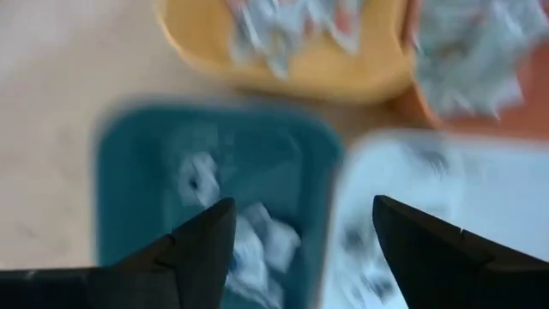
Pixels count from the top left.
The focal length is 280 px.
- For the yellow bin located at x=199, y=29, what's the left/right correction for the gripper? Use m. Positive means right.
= -0.065
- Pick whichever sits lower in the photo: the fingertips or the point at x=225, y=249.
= The point at x=225, y=249
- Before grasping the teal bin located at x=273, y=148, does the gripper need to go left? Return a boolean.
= True
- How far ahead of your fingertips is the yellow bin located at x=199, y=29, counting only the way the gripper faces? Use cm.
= 11.7
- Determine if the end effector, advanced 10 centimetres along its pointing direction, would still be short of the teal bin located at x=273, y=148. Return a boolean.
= True
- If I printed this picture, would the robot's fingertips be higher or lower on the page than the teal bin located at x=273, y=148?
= Lower
